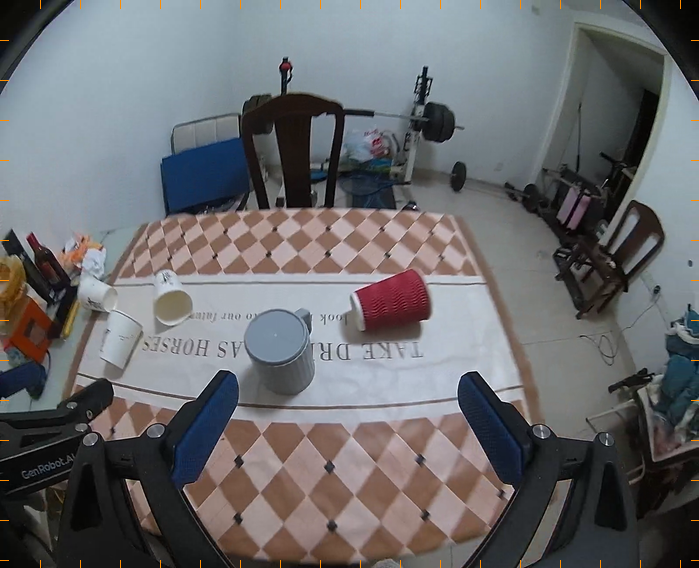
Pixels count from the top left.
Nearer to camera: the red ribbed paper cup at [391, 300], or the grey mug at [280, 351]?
grey mug

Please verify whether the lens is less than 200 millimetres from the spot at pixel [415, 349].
no

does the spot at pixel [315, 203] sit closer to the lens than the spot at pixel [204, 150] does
no

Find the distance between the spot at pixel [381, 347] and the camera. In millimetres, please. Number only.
411

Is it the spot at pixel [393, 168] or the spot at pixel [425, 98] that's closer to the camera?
spot at pixel [425, 98]

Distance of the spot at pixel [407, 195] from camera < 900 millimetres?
no

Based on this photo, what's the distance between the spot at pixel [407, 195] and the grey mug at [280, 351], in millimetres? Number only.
2068

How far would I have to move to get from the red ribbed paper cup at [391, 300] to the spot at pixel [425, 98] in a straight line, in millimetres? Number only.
1938

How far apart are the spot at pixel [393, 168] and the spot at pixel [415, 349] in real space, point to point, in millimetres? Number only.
2033

